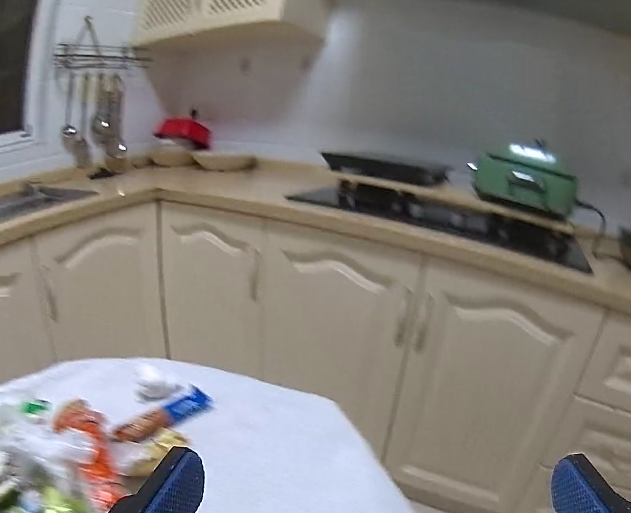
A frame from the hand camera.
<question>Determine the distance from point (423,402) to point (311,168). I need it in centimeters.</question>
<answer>99.5</answer>
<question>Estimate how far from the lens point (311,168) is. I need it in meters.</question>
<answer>1.674</answer>
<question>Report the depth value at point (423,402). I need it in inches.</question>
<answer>44.7</answer>
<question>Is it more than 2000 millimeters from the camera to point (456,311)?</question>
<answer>No</answer>
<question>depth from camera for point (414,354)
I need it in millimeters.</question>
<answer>1111</answer>
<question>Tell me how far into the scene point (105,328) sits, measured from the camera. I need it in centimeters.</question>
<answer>119.7</answer>
